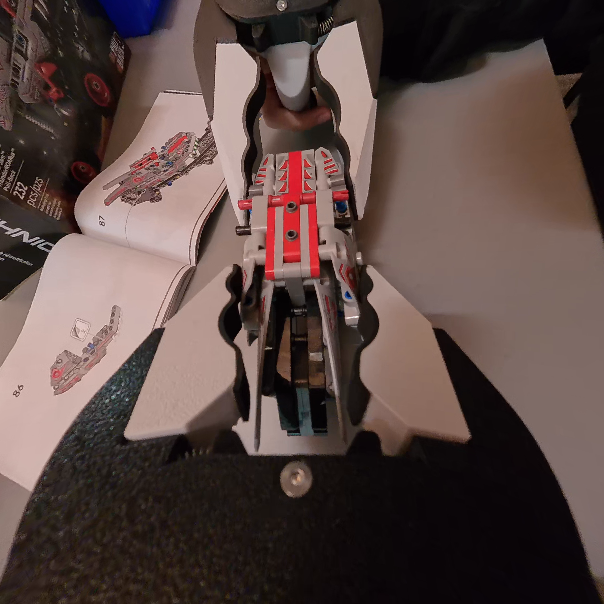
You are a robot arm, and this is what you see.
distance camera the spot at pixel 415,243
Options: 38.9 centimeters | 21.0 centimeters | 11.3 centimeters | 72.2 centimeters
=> 21.0 centimeters
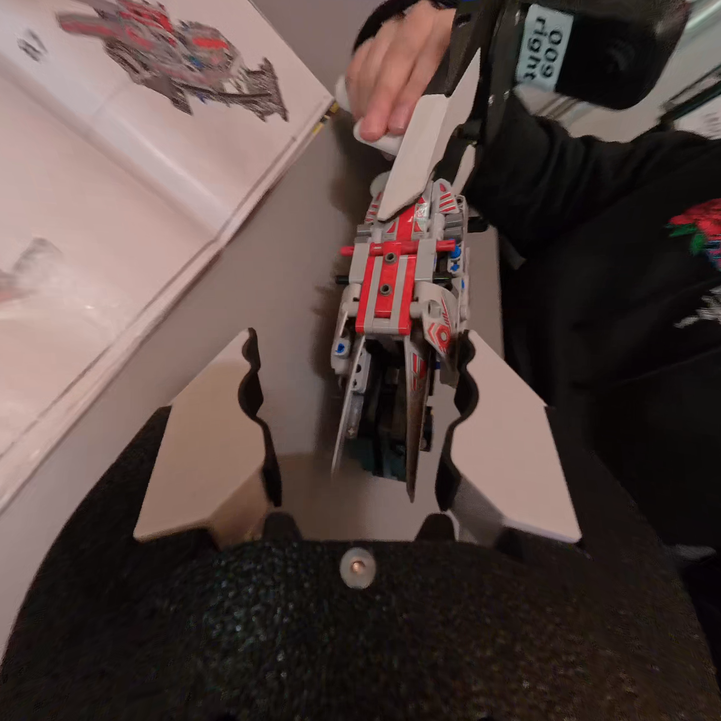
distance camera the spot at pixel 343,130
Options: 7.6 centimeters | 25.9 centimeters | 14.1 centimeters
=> 25.9 centimeters
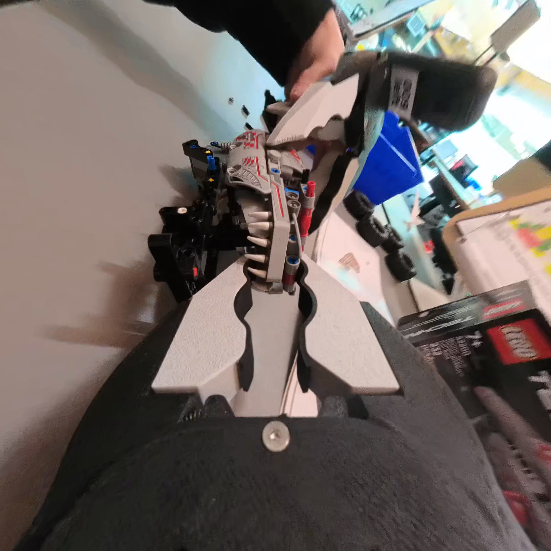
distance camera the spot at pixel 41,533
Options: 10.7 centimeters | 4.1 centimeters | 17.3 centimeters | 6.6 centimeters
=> 4.1 centimeters
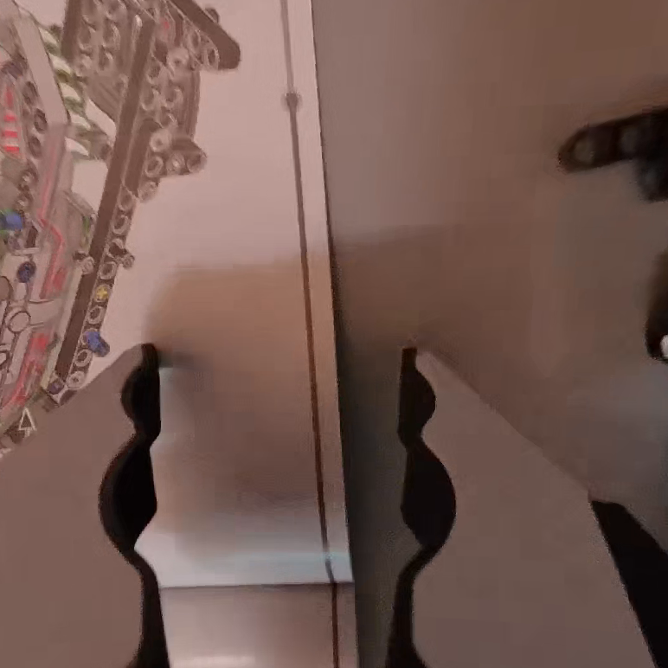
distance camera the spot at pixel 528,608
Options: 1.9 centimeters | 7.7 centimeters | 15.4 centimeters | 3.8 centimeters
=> 7.7 centimeters
